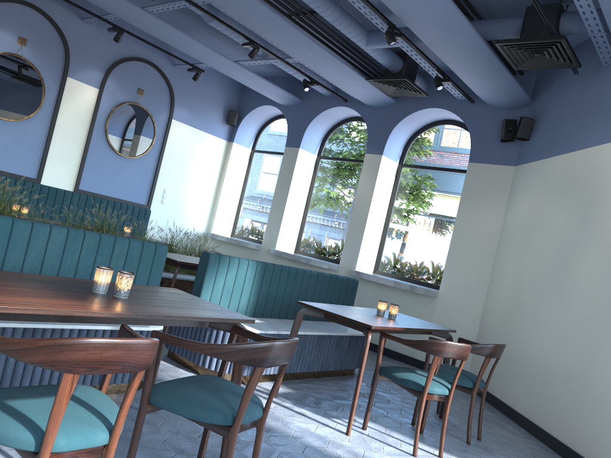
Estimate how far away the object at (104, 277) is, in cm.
245.5
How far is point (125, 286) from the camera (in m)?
2.429
